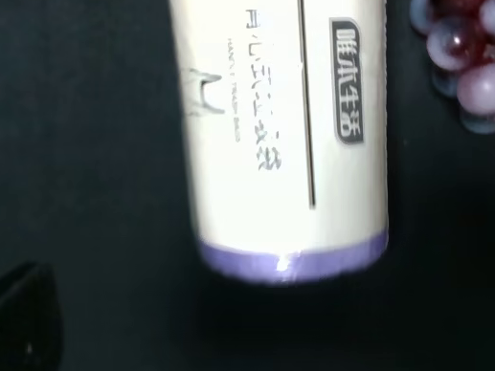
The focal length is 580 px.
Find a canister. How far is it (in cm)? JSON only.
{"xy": [278, 102], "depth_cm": 15.7}
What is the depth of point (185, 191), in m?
0.22
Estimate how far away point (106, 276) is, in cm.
22.0
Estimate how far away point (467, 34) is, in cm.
19.0
